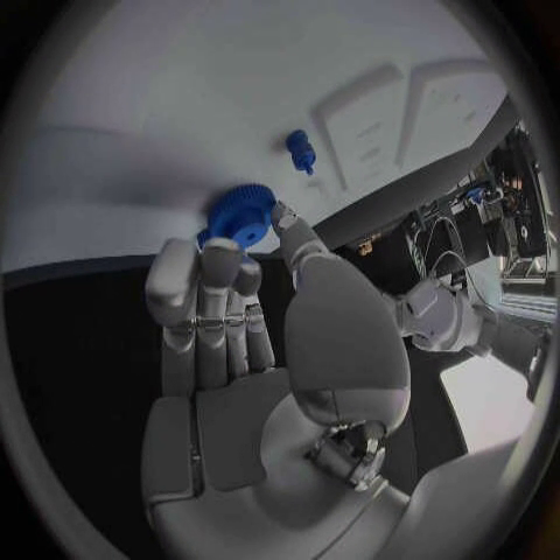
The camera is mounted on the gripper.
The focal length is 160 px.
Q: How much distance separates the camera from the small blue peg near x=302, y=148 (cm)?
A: Maybe 7.7 cm.
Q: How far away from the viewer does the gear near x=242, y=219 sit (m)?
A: About 0.115 m from the camera.
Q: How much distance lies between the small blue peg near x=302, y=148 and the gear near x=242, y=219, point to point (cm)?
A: I'd say 6.1 cm.
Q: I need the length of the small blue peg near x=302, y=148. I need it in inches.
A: Looks like 0.9 in.
